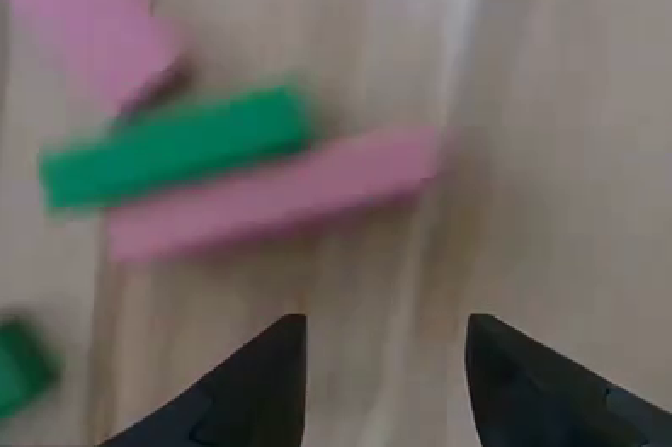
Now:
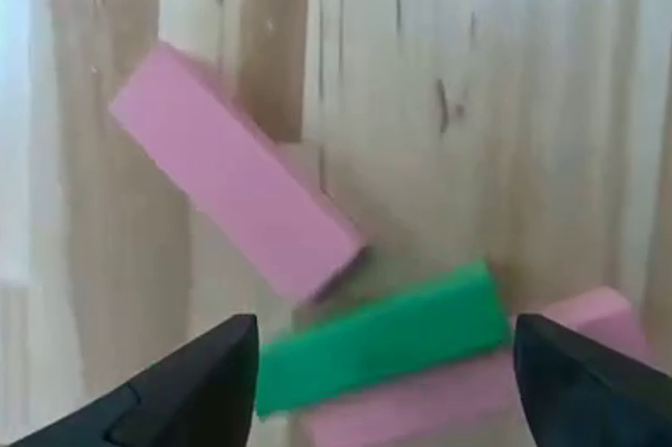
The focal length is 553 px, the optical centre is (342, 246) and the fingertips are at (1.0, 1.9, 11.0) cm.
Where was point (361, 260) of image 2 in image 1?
[183, 73]
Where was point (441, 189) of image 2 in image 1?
[272, 14]
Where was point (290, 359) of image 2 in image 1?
[101, 163]
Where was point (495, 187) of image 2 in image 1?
[325, 18]
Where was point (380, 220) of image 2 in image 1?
[209, 37]
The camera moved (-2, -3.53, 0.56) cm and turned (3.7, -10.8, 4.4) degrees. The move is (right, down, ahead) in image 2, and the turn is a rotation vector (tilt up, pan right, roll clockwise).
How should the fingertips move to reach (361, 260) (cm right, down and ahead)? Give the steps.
In image 1: (183, 73)
Lens distortion: small
With the camera's turn undone = (183, 73) rotated by (-3.7, 10.8, -4.4) degrees = (282, 125)
Disparity in y = 125 - 260 = -135 px
Pixels from centre = 125 - 246 = -121 px
Depth = (focal length * move down - pixels from centre * move ahead) / disparity = (553 * (-3.53) - (-121) * 0.56) / (-135) = (-1952.09 - (-67.76)) / (-135) = -1884.33 / (-135) = 14.0 cm
Right of the camera = (x - centre x) * depth / focal length = (361 - 342) * 14.0 / 553 = 0.5 cm
Down from the camera = (y - centre y) * depth / focal length = (260 - 246) * 14.0 / 553 = 0.4 cm
From the fingertips = (right, down, depth) - fingertips = (0.5, 0.4, 14.0) - (1.0, 1.9, 11.0) = (-0.5, -1.5, 3.0) cm
Between the fingers? no
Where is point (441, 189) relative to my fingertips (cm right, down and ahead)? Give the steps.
In image 1: (272, 14)
Lens distortion: small
With the camera's turn undone = (272, 14) rotated by (-3.7, 10.8, -4.4) degrees = (361, 59)
Disparity in y = 59 - 189 = -130 px
Pixels from centre = 59 - 246 = -187 px
Depth = (focal length * move down - pixels from centre * move ahead) / disparity = (553 * (-3.53) - (-187) * 0.56) / (-130) = (-1952.09 - (-104.72)) / (-130) = -1847.37 / (-130) = 14.2 cm
Right of the camera = (x - centre x) * depth / focal length = (441 - 342) * 14.2 / 553 = 2.5 cm
Down from the camera = (y - centre y) * depth / focal length = (189 - 246) * 14.2 / 553 = -1.5 cm
From the fingertips = (right, down, depth) - fingertips = (2.5, -1.5, 14.2) - (1.0, 1.9, 11.0) = (1.5, -3.4, 3.2) cm
Between the fingers? no
